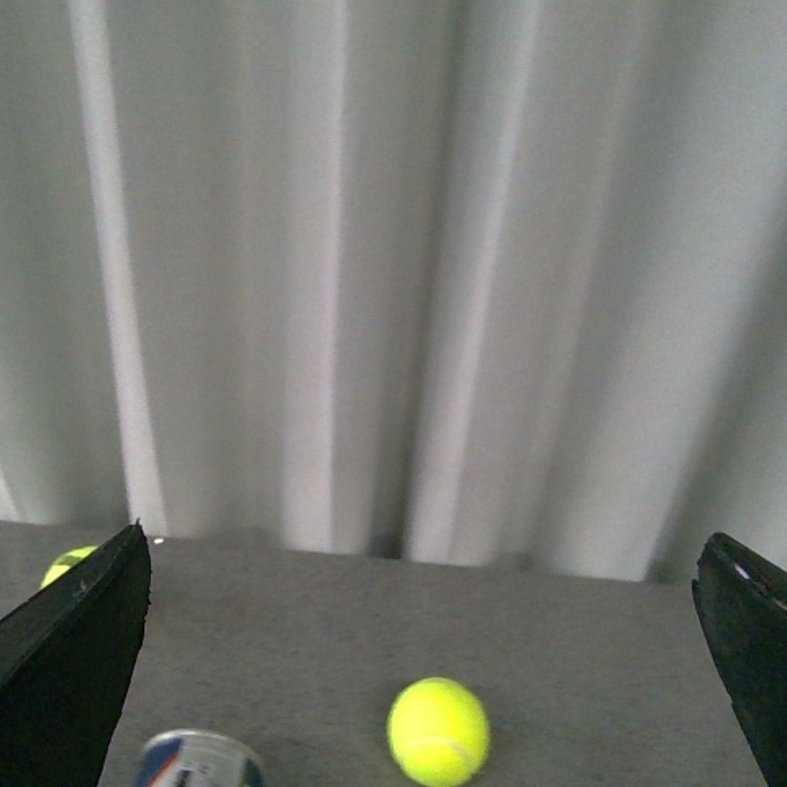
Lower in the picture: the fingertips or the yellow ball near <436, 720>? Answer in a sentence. The yellow ball near <436, 720> is lower in the picture.
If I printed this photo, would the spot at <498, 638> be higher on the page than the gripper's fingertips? No.
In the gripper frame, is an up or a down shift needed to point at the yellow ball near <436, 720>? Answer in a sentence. For pointing at the yellow ball near <436, 720>, the required vertical shift in the gripper's own frame is down.
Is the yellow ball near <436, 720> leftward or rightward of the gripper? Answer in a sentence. For alignment with the yellow ball near <436, 720>, the direction of travel is right.
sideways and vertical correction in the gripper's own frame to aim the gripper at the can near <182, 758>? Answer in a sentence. The sideways and vertical offset from the gripper's axis to the can near <182, 758> is 11.1 cm to the left and 29.9 cm down.
